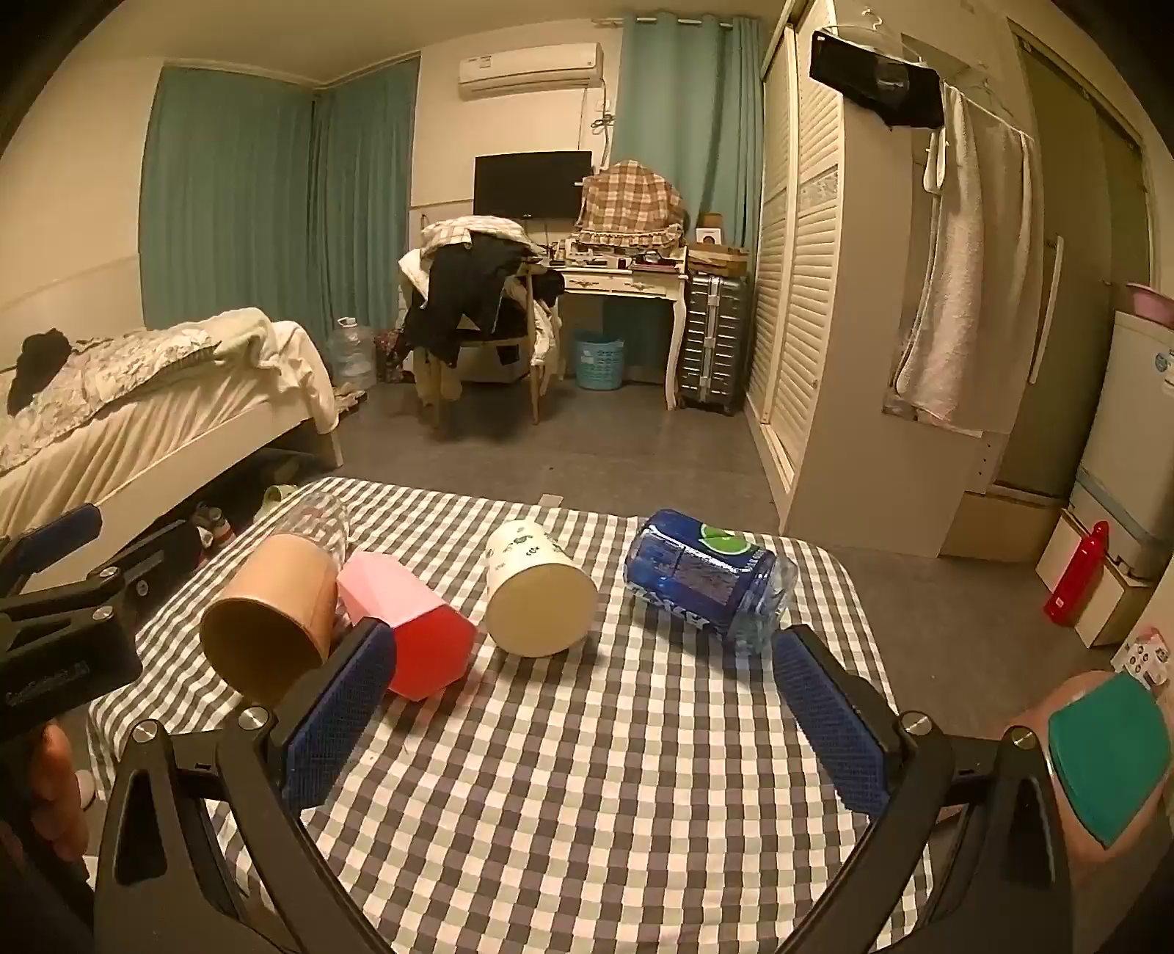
(1) Of right or left, which half of the picture lacks the brown paper cup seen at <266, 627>?
Solution: right
(2) Which piece, left or right, would the blue bottle seen at <711, 577> land in if the picture were sliced top to bottom at a point between the brown paper cup and the blue bottle seen at <711, 577>?
Solution: right
